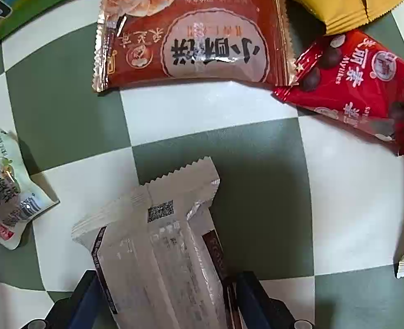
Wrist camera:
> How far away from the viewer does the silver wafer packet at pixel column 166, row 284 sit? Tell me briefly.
0.093 m from the camera.
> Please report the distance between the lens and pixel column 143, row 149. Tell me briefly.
Roughly 0.128 m.
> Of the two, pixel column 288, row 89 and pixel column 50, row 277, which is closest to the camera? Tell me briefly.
Pixel column 288, row 89, by the look of it.
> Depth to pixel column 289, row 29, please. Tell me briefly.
Approximately 0.108 m.
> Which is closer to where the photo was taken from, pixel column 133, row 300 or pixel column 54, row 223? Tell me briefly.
Should be pixel column 133, row 300.
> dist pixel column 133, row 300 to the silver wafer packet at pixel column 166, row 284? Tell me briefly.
Estimated: 0.018 m.
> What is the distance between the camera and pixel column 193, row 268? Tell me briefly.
Estimated at 0.093 m.
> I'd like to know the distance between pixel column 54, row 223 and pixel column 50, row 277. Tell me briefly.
approx 0.039 m
